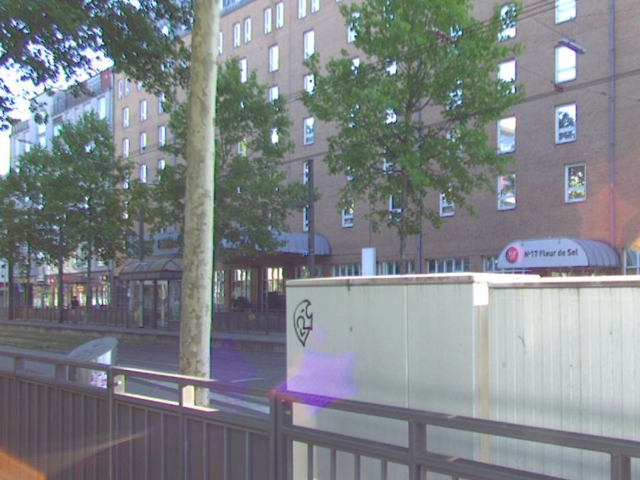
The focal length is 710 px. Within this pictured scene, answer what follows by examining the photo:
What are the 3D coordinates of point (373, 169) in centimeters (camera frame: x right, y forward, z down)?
(171, 2241, -214)

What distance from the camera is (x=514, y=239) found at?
33.6 m

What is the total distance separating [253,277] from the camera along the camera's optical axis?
50.6 meters

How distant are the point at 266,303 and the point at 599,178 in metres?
23.7

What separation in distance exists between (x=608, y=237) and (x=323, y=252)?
19.0 m

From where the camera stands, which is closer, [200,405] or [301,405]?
[200,405]

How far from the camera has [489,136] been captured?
19.2 metres

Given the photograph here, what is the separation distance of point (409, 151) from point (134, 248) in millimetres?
26177

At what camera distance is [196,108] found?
14.4 ft

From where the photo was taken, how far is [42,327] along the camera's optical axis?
4073 cm

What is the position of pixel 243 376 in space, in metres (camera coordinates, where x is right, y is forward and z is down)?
(-1.63, 15.53, 2.90)

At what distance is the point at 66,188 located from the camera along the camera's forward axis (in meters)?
39.8

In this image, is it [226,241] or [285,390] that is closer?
[285,390]

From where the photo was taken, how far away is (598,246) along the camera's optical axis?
29.0 meters

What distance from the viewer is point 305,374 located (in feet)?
52.4

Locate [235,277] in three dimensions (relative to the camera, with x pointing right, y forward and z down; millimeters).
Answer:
(-6043, 52977, 2733)

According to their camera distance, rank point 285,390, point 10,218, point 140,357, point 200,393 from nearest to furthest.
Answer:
point 200,393 → point 285,390 → point 140,357 → point 10,218

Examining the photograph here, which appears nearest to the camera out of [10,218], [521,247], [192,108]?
[192,108]

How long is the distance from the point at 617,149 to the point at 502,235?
23.0ft

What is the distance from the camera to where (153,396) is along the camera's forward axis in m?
10.5

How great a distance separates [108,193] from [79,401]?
1274 inches

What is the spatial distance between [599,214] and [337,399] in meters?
22.5

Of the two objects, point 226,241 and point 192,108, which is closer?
point 192,108
